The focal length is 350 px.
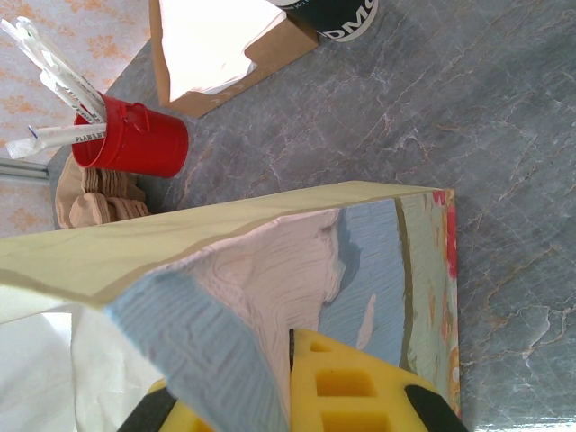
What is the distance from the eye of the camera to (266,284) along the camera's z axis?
8.2 centimetres

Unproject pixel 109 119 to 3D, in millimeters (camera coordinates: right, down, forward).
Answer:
(-212, -109, 407)

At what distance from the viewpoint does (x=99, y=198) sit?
433mm

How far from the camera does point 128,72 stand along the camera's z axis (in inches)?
24.04

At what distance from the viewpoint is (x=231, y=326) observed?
0.063 m

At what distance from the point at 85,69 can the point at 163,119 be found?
28.4 centimetres

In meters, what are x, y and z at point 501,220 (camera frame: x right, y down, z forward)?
(0.160, 0.005, 0.265)

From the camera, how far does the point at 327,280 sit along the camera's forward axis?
10.9 cm

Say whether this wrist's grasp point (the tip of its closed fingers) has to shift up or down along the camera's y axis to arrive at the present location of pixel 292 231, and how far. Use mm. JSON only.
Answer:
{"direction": "up", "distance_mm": 30}

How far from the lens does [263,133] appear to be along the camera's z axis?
0.415 meters

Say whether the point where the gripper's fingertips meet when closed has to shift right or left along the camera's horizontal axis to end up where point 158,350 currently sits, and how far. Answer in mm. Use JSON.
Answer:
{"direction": "left", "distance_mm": 19}

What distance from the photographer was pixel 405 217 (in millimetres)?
167

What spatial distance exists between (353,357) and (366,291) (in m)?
0.060

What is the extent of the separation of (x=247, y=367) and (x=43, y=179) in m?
1.005

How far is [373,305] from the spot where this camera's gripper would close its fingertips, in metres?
0.054

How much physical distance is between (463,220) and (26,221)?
916mm

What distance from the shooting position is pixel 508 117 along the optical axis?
26.7cm

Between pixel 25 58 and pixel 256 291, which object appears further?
pixel 25 58

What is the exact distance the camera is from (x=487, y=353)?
266 mm

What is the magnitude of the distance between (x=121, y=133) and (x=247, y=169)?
0.156 meters

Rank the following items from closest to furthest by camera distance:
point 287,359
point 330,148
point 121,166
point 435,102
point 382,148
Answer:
point 287,359 < point 435,102 < point 382,148 < point 330,148 < point 121,166

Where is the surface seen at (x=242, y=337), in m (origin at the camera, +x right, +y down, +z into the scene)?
(-0.009, 0.023, 0.064)

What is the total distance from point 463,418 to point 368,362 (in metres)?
0.269

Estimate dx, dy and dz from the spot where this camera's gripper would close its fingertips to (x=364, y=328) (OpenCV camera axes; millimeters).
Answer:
(26, 8, 37)

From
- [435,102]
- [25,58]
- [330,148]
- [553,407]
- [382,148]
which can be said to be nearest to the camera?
[553,407]

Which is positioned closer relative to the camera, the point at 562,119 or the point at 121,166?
the point at 562,119

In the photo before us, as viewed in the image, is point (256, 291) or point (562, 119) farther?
point (562, 119)
